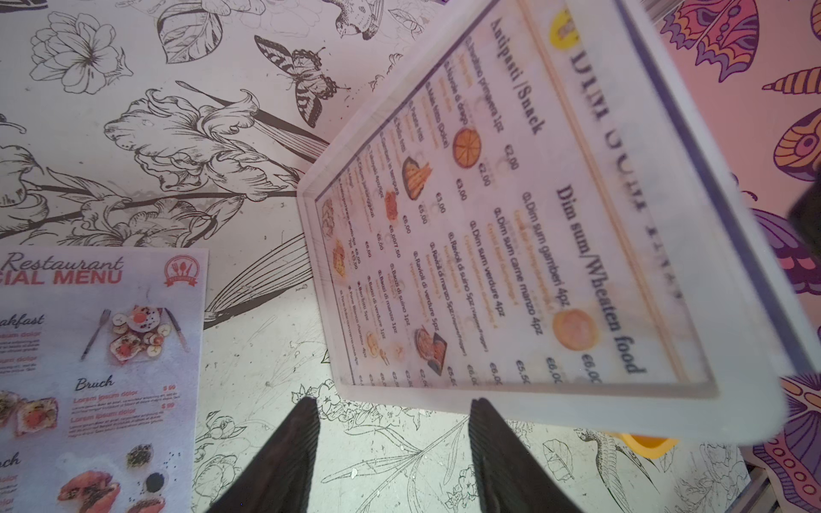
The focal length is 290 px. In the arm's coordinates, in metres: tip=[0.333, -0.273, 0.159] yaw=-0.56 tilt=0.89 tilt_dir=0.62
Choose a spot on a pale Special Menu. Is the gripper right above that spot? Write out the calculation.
Pale Special Menu: pixel (503, 276)
Spot straight below the gripper: (314, 382)
Error right in the image ≈ 0.043 m
Error up in the image ≈ 0.046 m
Image right, in the arm's axes = (cos(yaw), sin(yaw)) = (cos(-0.56), sin(-0.56)) = (0.847, -0.531)
Image up, in the arm's axes = (-sin(yaw), cos(yaw)) = (0.531, 0.847)
Move = error right × image right + error up × image up = 0.043 × (0.847, -0.531) + 0.046 × (0.531, 0.847) = (0.061, 0.016) m
New position = tip + move = (0.333, -0.273) + (0.061, 0.016) = (0.394, -0.257) m
Length of the move = √(0.061² + 0.016²) = 0.063 m
Lined up (within 0.02 m)? 0.063 ≥ 0.02, so no
